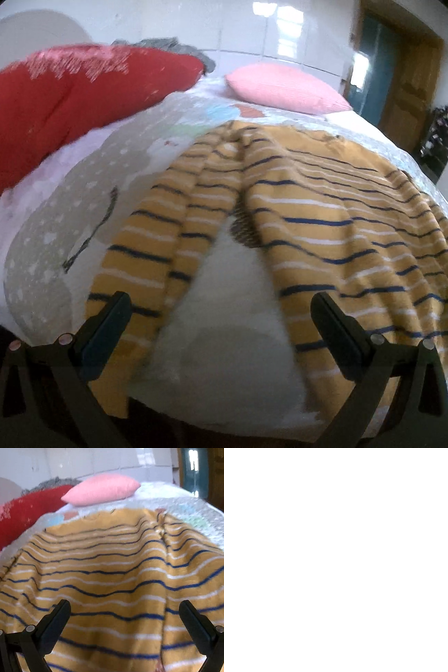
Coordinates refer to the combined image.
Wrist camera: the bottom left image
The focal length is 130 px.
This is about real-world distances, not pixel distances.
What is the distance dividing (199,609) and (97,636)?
11.3cm

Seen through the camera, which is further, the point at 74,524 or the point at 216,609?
the point at 74,524

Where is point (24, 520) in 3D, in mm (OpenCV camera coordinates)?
(-433, -193, 520)

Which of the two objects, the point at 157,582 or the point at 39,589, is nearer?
the point at 157,582

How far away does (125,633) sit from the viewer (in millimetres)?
113

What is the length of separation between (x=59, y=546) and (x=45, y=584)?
11.9cm

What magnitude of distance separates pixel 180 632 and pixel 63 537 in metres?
0.326

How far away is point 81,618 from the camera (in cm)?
13.8

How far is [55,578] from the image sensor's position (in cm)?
20.3

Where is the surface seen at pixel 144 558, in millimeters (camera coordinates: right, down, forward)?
(43, -2, 170)

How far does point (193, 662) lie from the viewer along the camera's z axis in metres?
0.074

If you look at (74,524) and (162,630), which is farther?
(74,524)

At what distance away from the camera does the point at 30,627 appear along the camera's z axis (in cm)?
6.2

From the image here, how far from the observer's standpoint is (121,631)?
11.5 centimetres

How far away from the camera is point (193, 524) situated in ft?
0.812

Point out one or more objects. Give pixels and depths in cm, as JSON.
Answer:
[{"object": "striped shirt", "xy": [118, 577], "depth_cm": 17.5}, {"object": "pink pillow", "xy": [104, 489], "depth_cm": 53.6}]

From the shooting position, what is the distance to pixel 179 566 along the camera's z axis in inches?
6.52

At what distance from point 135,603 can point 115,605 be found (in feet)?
0.076
